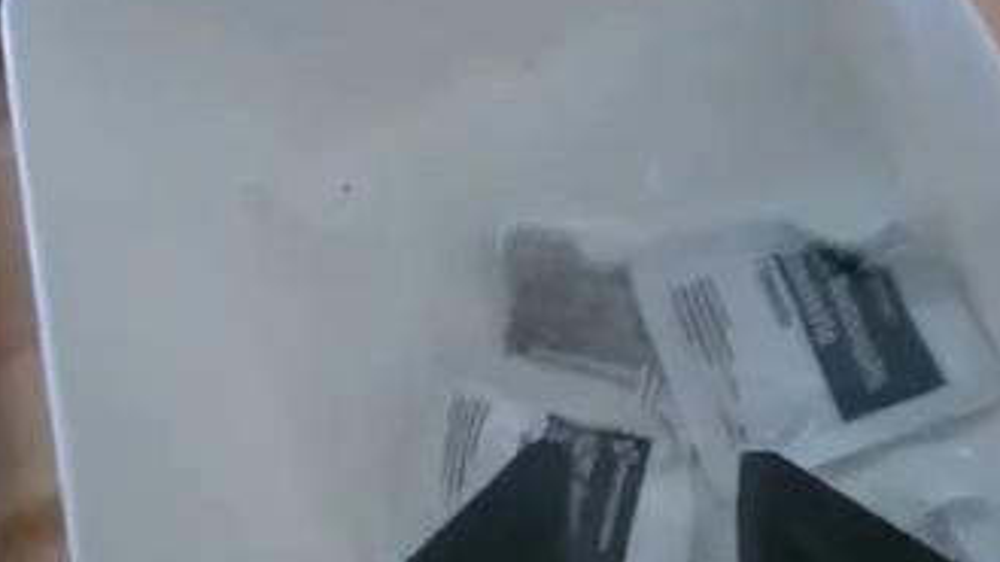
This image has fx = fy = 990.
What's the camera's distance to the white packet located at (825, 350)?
The white packet located at (825, 350) appears at a camera distance of 18.2 cm.
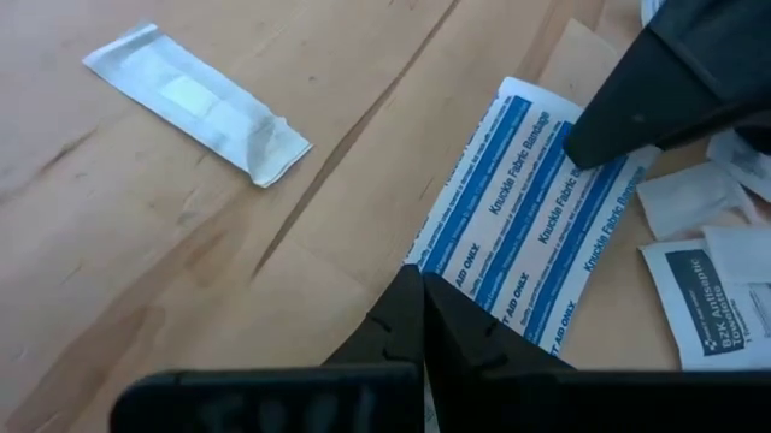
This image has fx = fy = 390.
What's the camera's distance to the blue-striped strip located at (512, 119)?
The blue-striped strip located at (512, 119) appears at a camera distance of 13.8 cm.
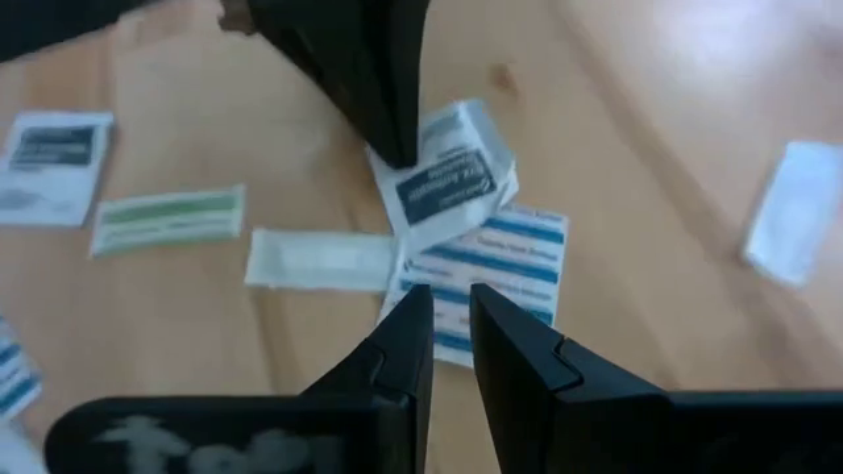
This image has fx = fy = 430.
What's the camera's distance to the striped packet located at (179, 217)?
The striped packet located at (179, 217) appears at a camera distance of 17.3 cm.
